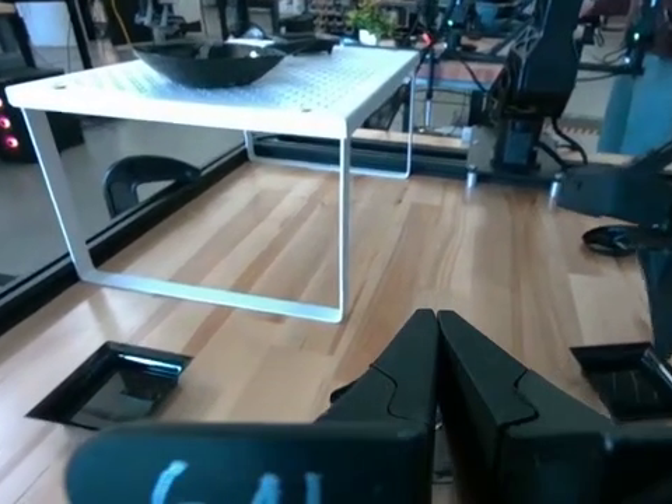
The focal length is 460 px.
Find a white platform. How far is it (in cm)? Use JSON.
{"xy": [318, 95], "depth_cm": 31.4}
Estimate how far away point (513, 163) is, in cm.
59.4
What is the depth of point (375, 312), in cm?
36.0
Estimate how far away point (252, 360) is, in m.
0.308
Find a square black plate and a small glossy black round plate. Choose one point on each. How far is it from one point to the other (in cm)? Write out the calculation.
Square black plate: pixel (644, 392), depth ≈ 29.4 cm
Small glossy black round plate: pixel (199, 63), depth ≈ 29.9 cm
Difference across the image ≈ 36.5 cm
Depth difference = 29.9 - 29.4 = 0.5 cm
Total distance = √(difference across the image² + depth difference²) = √(36.5² + 0.5²) = 36.5 cm
